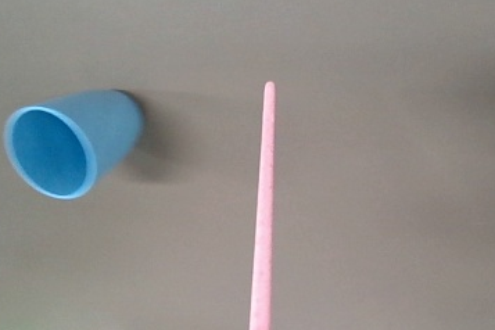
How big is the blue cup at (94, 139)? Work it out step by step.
Actual span ≈ 11.9 cm
Edges: (12, 163), (143, 126)
Span in the image = sqrt((143 - 12)^2 + (163 - 126)^2) = 136 px
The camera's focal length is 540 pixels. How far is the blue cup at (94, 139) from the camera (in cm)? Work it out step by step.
Distance from the camera = focal length * actual span / span in the image = 540 * 11.9 / 136 = 47.2 cm
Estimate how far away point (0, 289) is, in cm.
68.5
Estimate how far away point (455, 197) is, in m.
0.474
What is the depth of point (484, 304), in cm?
51.9
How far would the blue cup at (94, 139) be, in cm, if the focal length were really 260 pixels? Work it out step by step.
Distance from the camera = focal length * actual span / span in the image = 260 * 11.9 / 136 = 22.8 cm
